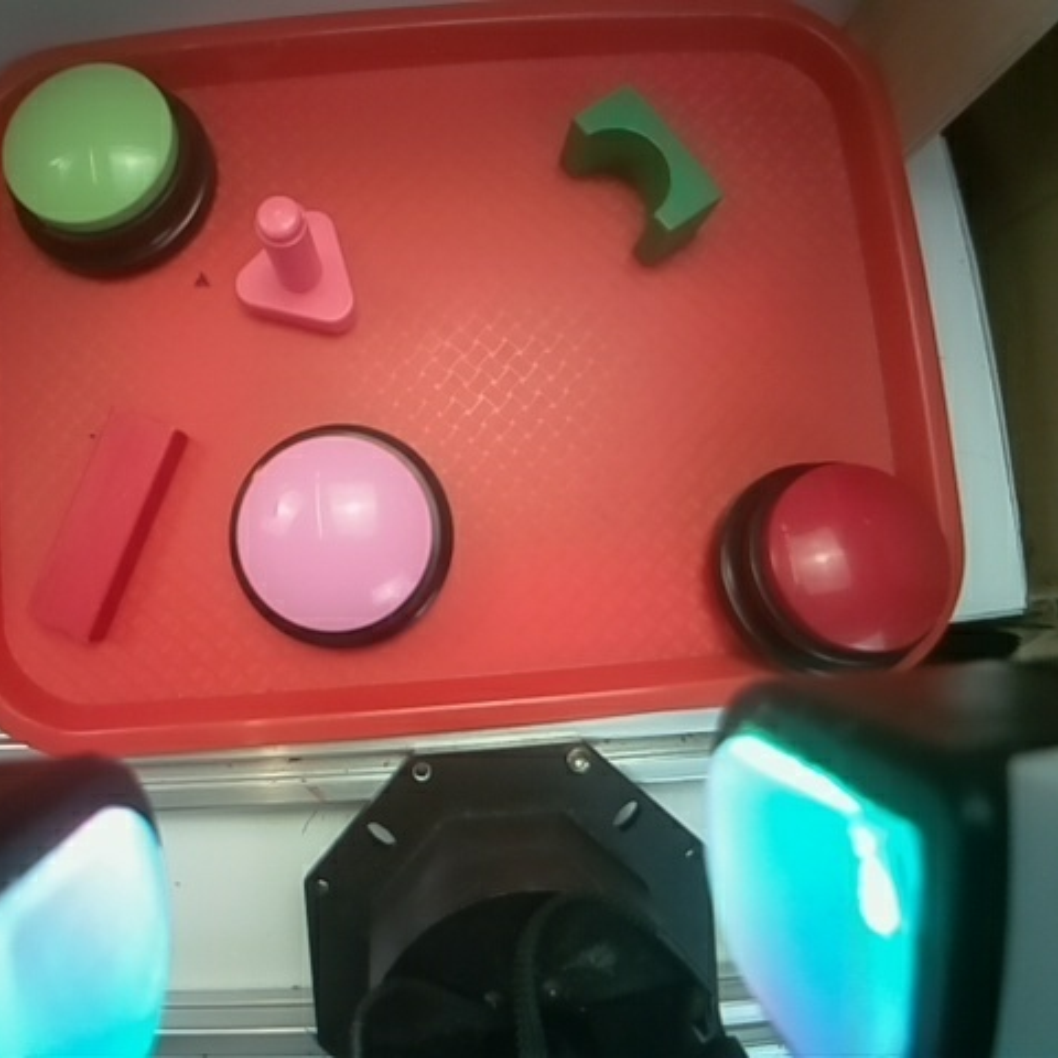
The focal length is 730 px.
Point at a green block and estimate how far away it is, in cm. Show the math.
Location: (618, 137)
Endpoints: (586, 111), (691, 239)
Size in the image = √((691 - 586)² + (239 - 111)²) = 166 px
True size ≈ 6.8 cm
Distance = focal length × true size / size in the image = 730 × 6.8 / 166 = 29.9 cm
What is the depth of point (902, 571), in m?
0.259
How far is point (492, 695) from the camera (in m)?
0.283
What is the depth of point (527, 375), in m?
0.301
